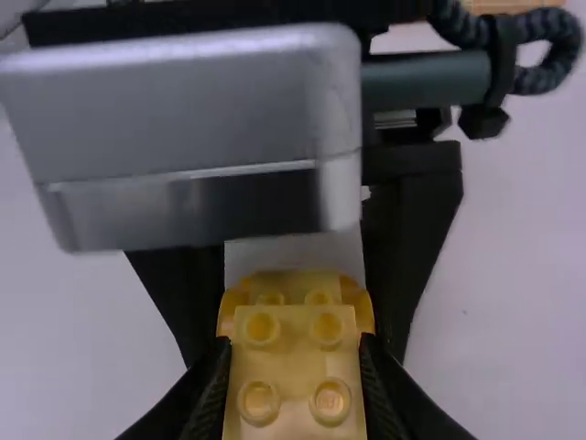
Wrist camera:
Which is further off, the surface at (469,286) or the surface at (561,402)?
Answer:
surface at (469,286)
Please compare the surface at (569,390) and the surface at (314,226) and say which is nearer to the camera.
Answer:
surface at (314,226)
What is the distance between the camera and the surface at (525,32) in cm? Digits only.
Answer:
7.6
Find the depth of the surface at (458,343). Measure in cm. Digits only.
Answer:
14.9
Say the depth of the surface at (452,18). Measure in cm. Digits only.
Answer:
7.5
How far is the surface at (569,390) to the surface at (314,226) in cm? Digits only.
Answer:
13.7
